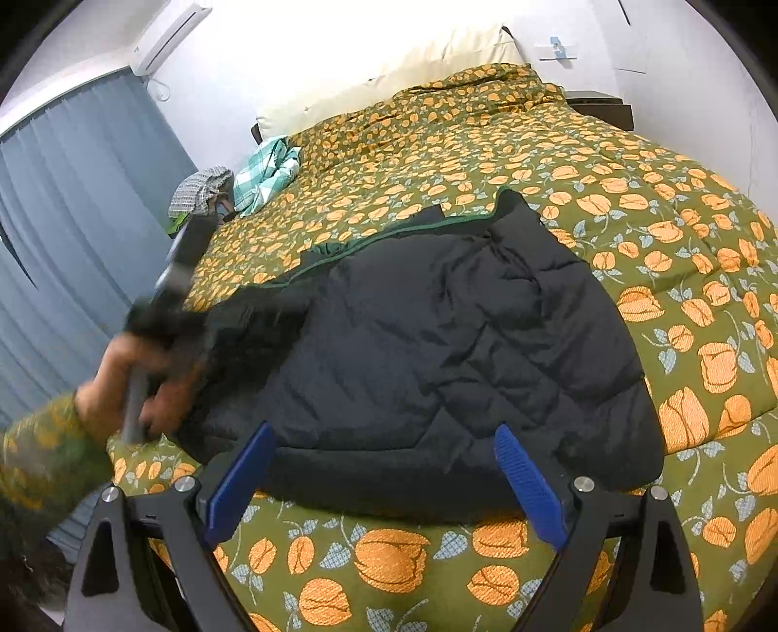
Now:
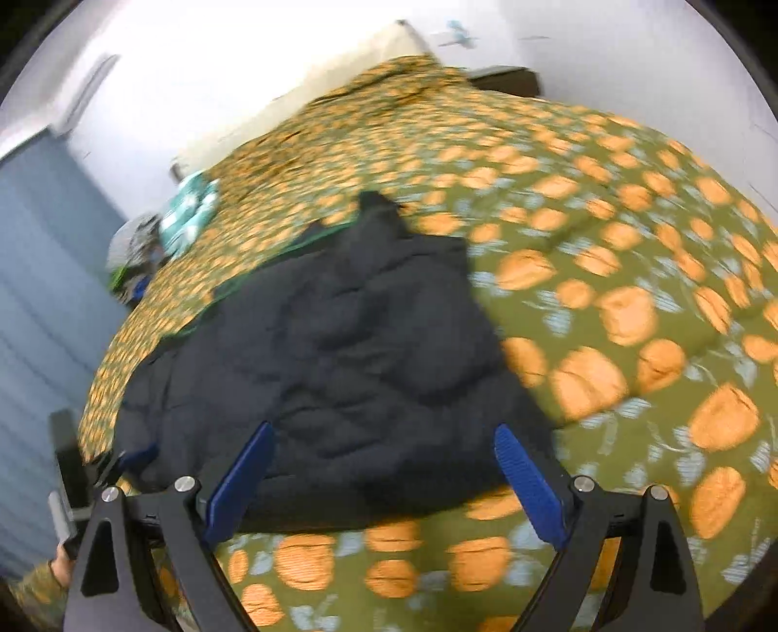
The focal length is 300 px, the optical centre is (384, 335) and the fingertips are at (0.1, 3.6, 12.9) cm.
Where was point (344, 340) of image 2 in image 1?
[514, 323]
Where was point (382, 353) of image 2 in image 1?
[546, 344]
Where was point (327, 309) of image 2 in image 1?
[499, 289]
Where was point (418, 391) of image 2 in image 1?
[575, 387]
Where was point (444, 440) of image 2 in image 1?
[592, 438]
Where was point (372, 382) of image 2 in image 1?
[533, 370]
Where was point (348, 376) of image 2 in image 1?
[513, 358]
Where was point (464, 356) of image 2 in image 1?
[619, 363]
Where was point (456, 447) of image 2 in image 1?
[601, 446]
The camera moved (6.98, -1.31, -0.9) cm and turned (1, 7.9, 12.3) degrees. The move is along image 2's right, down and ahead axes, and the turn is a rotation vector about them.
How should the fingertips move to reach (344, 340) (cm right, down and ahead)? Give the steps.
Same point in image 1: (514, 323)
Lens distortion: small
Without the rotation = (514, 323) rotated by (-1, -7.9, -12.3) degrees = (463, 307)
Shift in x = 463 - 344 = 119 px
Pixels from centre = 463 - 384 = 79 px
Depth = (focal length * move right - pixels from centre * move ahead) / shift = (300 * 6.98 - 79 * (-0.9)) / 119 = (2094 - (-71.1)) / 119 = 2165.1 / 119 = 18.2 cm
Right of the camera = (x - centre x) * depth / focal length = (344 - 384) * 18.2 / 300 = -2.4 cm
Down from the camera = (y - centre y) * depth / focal length = (340 - 335) * 18.2 / 300 = 0.3 cm
Offset = (right, down, depth) - fingertips = (-2.4, 0.3, 18.2) - (0.1, 3.6, 12.9) = (-2.5, -3.3, 5.3) cm
Between the fingers? no
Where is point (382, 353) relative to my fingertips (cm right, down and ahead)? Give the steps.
Same point in image 1: (546, 344)
Lens distortion: too large to triangulate
Depth ≈ 18.0 cm
Right of the camera = (x - centre x) * depth / focal length = (382 - 384) * 18.0 / 300 = -0.1 cm
Down from the camera = (y - centre y) * depth / focal length = (353 - 335) * 18.0 / 300 = 1.1 cm
Offset = (right, down, depth) - fingertips = (-0.1, 1.1, 18.0) - (0.1, 3.6, 12.9) = (-0.2, -2.5, 5.1) cm
Between the fingers? no
